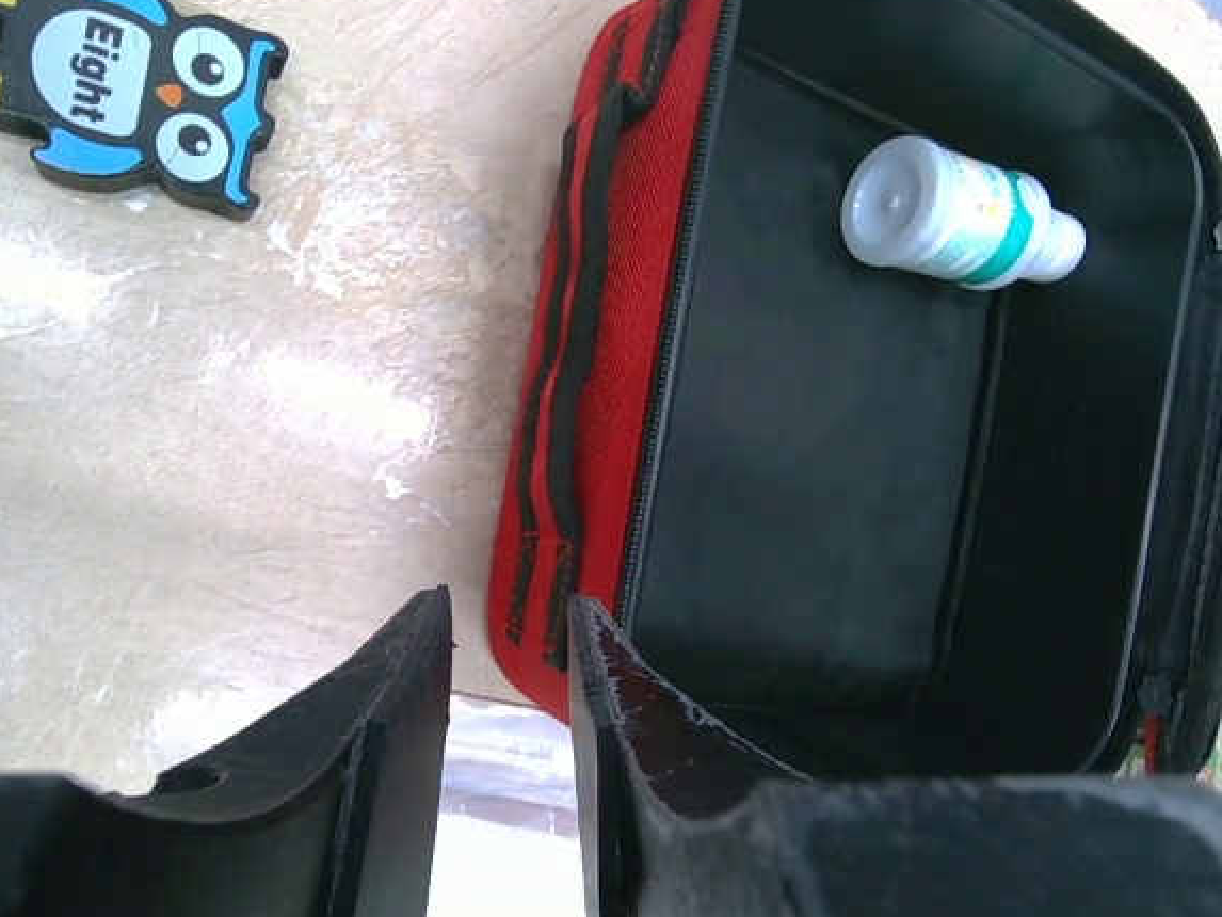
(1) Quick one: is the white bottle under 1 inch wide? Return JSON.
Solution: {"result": false}
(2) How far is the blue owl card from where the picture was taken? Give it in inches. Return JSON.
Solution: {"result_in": 8}
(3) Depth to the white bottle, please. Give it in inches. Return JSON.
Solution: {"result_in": 11}
